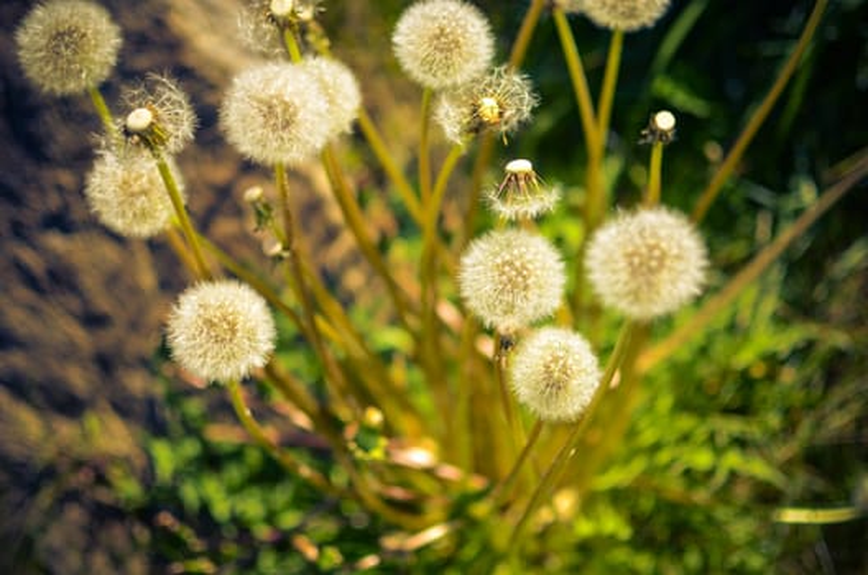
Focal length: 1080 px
Distance of point <193, 347> relative to the green stem at <574, 436>? A rough figure will do. -> 15 cm.
Give me the depth of the green stem at <574, 436>. A rough figure will do. -> 43 cm.
Range to the dandelion seed at <646, 263>? A rough figure will do. -> 39 cm.
Report the depth value at point <227, 367>. A rough figure will do. -> 42 cm.
Between point <627, 225> and point <630, 299>, what's the distance? A rough figure will do. -> 3 cm.
The dandelion seed at <646, 263> is how far from point <227, 367>? A rough figure will do. -> 16 cm.
Give me the range from the camera to point <627, 225>. A rough figure will do. -> 39 cm.
distance from camera to point <630, 299>? A rough figure will do. -> 39 cm.
